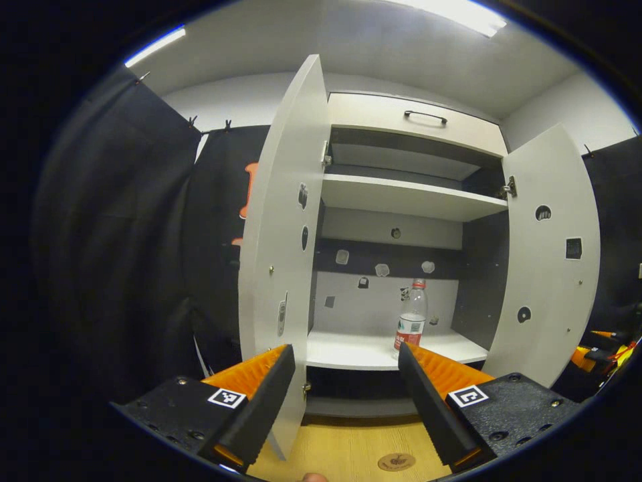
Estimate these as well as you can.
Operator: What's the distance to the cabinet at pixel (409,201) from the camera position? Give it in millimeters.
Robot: 519
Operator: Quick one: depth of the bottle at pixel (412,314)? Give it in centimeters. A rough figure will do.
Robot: 40
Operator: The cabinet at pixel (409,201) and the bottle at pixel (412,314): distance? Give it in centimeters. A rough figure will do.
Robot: 33
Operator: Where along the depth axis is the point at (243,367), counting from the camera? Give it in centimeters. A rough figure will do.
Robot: 10
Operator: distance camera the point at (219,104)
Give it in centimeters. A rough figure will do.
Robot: 105
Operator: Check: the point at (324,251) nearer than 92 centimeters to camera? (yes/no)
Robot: yes
